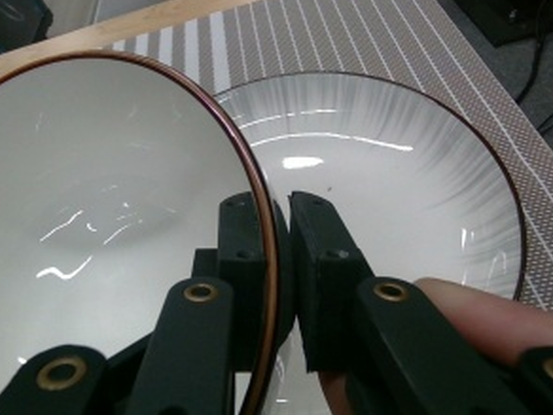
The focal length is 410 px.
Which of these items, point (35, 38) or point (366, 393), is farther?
point (35, 38)

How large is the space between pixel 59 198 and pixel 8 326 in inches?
2.28

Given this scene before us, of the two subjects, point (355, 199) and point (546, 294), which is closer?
point (546, 294)

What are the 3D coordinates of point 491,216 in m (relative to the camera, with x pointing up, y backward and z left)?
(-0.004, -0.170, -0.084)

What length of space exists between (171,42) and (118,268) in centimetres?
23.1

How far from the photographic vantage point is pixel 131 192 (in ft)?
0.565

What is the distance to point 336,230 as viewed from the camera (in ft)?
0.288

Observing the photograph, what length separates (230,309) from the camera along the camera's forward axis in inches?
2.64

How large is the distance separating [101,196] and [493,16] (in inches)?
55.51

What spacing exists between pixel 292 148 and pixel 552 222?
0.124m

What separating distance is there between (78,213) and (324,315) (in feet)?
0.453

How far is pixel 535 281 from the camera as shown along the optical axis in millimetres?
177

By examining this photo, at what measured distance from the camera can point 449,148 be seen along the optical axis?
0.193 m

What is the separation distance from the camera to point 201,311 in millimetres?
66

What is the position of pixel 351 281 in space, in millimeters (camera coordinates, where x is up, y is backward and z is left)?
(-13, -77, -13)

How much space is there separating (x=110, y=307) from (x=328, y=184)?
0.119 meters

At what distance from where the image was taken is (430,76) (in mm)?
254

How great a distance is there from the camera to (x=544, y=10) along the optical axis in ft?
3.991

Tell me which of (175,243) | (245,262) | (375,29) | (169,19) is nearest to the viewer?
(245,262)

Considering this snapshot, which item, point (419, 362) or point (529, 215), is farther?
point (529, 215)

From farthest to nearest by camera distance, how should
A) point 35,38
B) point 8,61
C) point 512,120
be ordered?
point 35,38 > point 8,61 > point 512,120

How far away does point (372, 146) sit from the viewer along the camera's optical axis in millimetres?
218

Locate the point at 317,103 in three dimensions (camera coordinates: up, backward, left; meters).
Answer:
(0.058, -0.229, -0.022)
